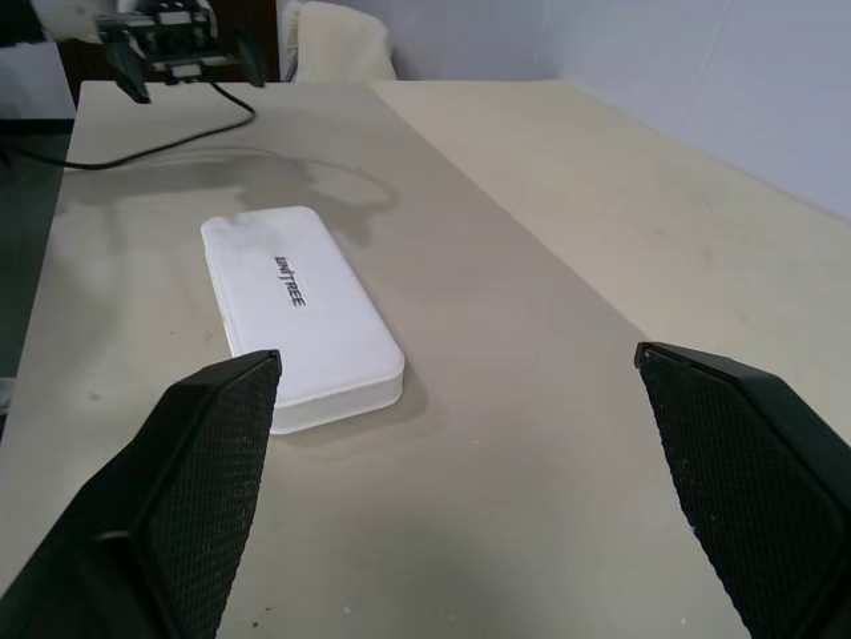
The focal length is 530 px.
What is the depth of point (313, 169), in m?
0.483
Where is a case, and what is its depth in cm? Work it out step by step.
Pixel: (299, 314)
Edges: (230, 348), (359, 282)
Size in the image = sqrt((359 - 230)**2 + (348 - 282)**2) = 145 px
Physical size ~ 8.5 cm
Distance = focal length * physical size / size in the image = 530 * 8.5 / 145 = 31.1 cm
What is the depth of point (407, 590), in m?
0.193
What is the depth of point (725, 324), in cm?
37.9
